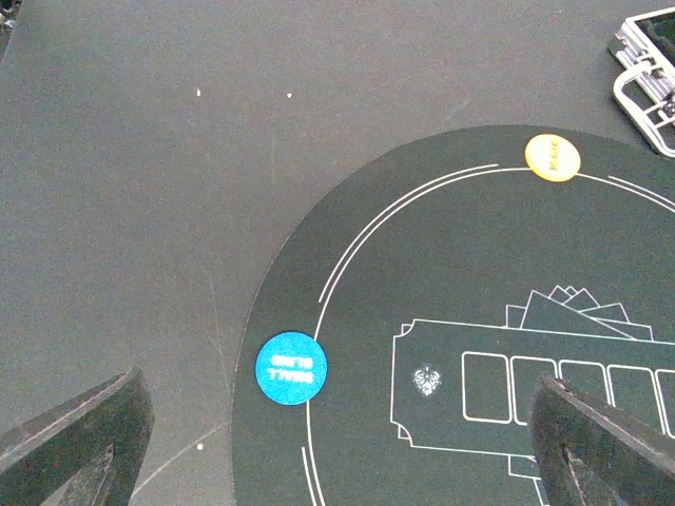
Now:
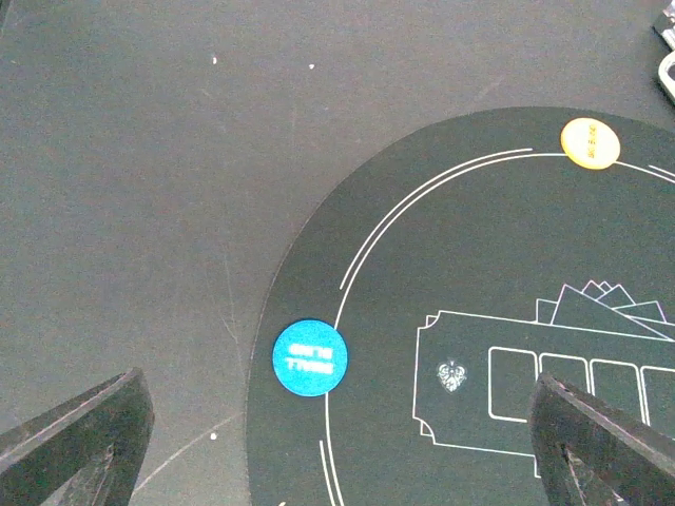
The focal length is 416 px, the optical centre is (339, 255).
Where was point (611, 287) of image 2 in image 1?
[576, 291]
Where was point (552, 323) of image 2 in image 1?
[521, 327]
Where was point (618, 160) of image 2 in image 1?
[579, 172]
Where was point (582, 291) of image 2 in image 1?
[549, 296]
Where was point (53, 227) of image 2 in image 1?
[46, 252]
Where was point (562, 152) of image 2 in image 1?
[527, 166]
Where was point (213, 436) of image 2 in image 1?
[200, 447]
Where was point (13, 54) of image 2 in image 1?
[9, 92]
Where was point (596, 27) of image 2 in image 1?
[555, 51]
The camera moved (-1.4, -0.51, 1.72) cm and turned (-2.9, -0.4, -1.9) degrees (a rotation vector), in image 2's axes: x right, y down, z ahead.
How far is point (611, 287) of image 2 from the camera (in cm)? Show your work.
Match in image 1: (576, 291)
Lens distortion: small
With the camera's turn undone = (576, 291) rotated by (2.9, 0.4, 1.9) degrees = (578, 278)
Disparity in x = 578 - 611 = -33 px
Pixels from centre = 578 - 339 = 239 px
Depth = (focal length * move right - pixels from centre * move ahead) / disparity = (416 * (-1.4) - 239 * 1.72) / (-33) = (-582.4 - 411.08) / (-33) = -993.48 / (-33) = 30.1 cm
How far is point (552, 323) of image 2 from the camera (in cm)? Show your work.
Match in image 1: (521, 327)
Lens distortion: small
With the camera's turn undone = (521, 327) rotated by (2.9, 0.4, 1.9) degrees = (521, 312)
Disparity in x = 521 - 552 = -31 px
Pixels from centre = 521 - 339 = 182 px
Depth = (focal length * move right - pixels from centre * move ahead) / disparity = (416 * (-1.4) - 182 * 1.72) / (-31) = (-582.4 - 313.04) / (-31) = -895.44 / (-31) = 28.9 cm
